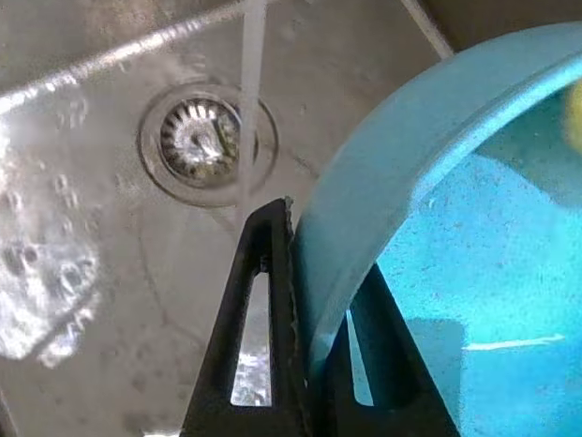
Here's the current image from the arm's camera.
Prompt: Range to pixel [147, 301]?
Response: About 44.9 cm from the camera.

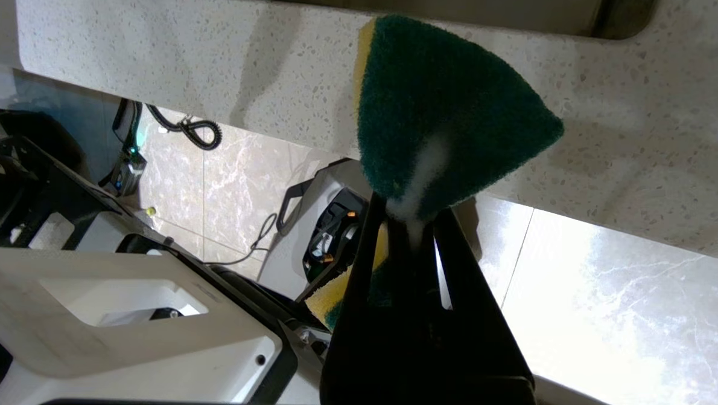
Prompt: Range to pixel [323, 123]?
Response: About 29.3 cm from the camera.

